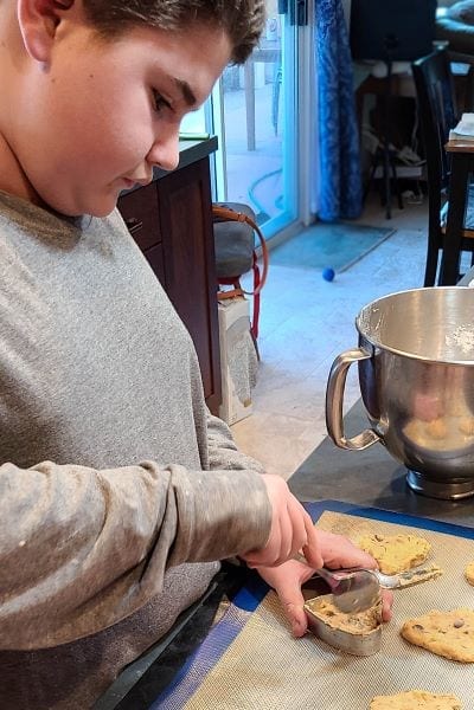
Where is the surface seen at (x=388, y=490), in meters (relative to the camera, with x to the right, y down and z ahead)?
(0.17, 0.15, 0.93)

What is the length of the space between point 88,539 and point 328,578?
0.33 m

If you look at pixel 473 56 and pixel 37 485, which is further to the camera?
pixel 473 56

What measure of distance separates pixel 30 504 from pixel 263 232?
143 inches

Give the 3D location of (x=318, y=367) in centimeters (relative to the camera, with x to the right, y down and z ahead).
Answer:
(28, 4, 287)

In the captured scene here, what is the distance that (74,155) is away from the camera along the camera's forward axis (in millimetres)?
639

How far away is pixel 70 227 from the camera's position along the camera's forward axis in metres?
0.74

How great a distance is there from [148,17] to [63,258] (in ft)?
0.77

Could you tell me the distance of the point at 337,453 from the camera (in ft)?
3.28

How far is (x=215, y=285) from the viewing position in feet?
7.81

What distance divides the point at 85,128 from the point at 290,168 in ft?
12.4

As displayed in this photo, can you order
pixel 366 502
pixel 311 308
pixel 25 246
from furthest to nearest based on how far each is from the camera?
1. pixel 311 308
2. pixel 366 502
3. pixel 25 246

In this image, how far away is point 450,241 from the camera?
263cm

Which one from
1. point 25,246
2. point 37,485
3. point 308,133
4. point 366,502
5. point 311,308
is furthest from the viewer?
point 308,133

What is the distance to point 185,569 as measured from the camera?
0.80m

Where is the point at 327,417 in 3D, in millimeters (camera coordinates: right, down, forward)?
(98, 67, 886)

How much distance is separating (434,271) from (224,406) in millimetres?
1025

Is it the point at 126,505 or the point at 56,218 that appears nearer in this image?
the point at 126,505

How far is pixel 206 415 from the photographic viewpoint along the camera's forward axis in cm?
89

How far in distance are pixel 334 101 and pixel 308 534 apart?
3.75 metres

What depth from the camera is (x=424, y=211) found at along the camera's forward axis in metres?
4.53

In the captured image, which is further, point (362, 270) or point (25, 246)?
point (362, 270)

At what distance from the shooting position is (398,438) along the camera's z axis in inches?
34.1
